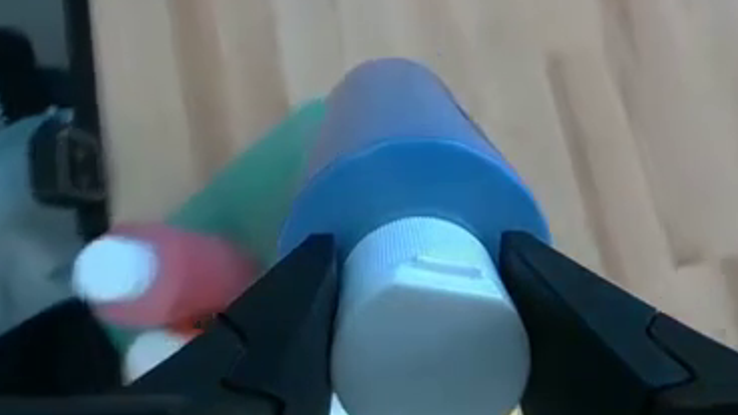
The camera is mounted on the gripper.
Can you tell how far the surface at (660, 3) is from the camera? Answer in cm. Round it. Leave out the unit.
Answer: 43
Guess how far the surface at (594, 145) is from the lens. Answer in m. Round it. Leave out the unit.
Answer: 0.42
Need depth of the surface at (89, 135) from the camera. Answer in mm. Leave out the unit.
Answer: 449
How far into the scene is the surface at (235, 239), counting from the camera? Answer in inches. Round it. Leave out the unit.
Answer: 18
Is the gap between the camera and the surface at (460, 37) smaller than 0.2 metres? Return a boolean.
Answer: false
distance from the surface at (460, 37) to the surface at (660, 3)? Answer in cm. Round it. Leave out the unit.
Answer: 14
